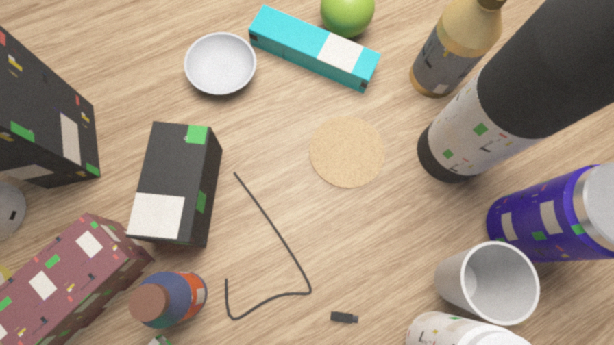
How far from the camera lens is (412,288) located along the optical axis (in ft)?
1.36

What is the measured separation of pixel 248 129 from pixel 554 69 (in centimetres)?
33.4

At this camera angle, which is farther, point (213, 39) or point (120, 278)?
point (213, 39)

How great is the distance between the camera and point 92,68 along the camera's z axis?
475 millimetres

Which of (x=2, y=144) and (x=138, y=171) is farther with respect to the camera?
(x=138, y=171)

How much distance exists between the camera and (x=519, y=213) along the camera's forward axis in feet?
1.22

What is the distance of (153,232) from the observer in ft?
1.13

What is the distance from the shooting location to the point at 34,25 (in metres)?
0.49

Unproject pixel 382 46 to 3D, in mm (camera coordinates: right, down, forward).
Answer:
(111, -185, 508)

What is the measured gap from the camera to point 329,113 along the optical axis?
0.47 metres

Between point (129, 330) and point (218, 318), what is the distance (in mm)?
98

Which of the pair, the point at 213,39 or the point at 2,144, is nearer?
the point at 2,144

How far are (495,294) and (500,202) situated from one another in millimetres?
109

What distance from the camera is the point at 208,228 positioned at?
416 millimetres

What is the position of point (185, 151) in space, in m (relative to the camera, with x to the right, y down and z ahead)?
(-0.130, -0.022, 0.370)

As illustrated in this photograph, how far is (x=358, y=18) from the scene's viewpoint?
456 mm

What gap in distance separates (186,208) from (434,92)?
0.35 m
